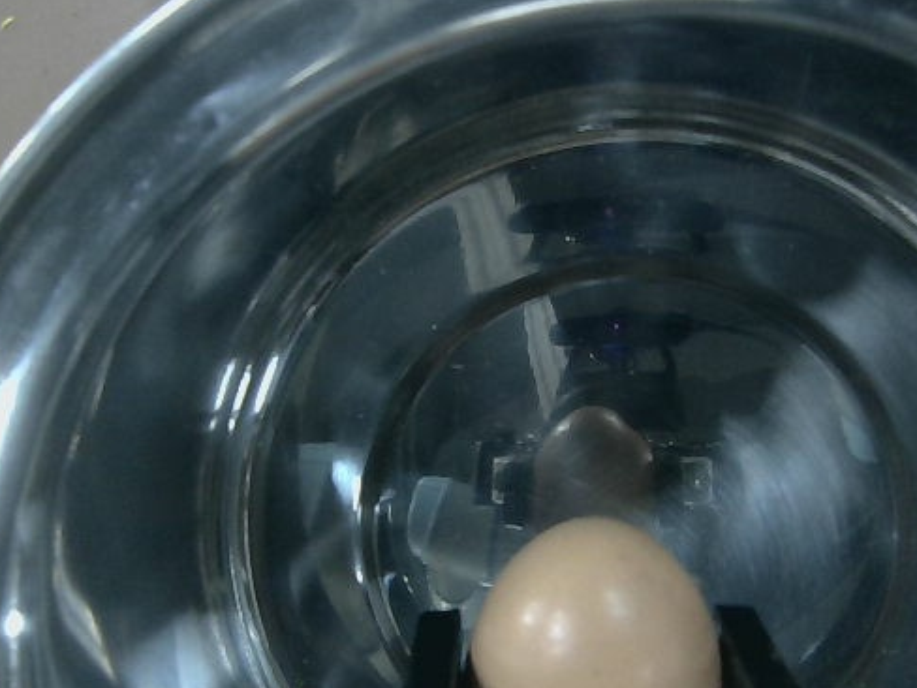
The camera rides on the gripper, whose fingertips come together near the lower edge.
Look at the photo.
How far do you have to raise or lower the gripper, in its own frame, to point straight at the egg @ (594,640), in cm?
up 1.7
